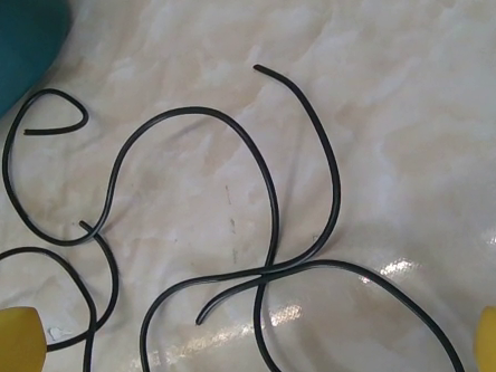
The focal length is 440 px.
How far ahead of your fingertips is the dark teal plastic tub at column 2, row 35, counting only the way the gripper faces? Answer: 16.1 centimeters
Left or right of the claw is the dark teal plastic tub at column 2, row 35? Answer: Left
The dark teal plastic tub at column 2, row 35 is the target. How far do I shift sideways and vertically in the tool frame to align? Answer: Left 13.0 centimeters, up 3.5 centimeters
